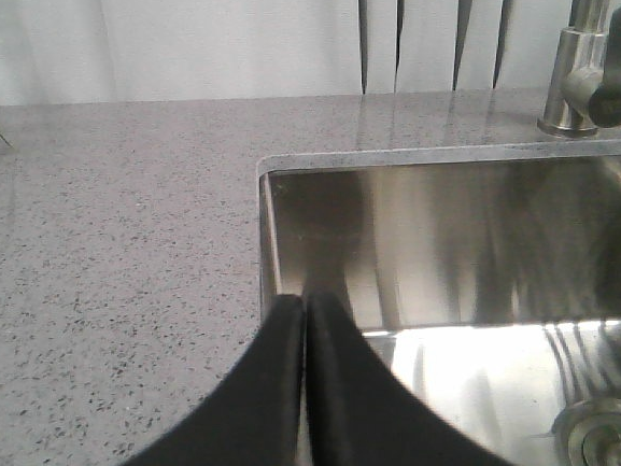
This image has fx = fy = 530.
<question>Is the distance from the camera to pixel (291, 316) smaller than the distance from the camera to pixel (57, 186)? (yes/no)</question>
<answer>Yes.</answer>
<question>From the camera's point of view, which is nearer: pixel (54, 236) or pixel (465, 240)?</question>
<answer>It's pixel (54, 236).</answer>
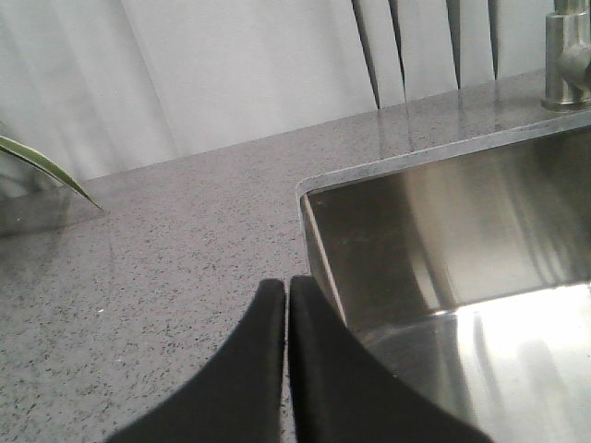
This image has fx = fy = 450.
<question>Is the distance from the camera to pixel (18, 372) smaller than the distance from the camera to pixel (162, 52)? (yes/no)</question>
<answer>Yes.</answer>
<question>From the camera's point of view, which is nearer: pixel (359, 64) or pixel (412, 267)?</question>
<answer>It's pixel (412, 267).</answer>
